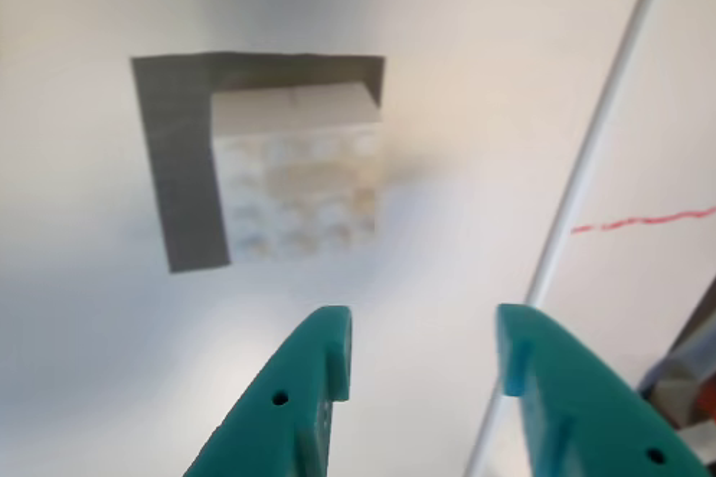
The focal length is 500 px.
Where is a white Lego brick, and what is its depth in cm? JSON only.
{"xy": [296, 149], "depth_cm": 8.9}
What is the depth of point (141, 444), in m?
0.156
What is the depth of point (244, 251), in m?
0.100
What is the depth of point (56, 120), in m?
0.094
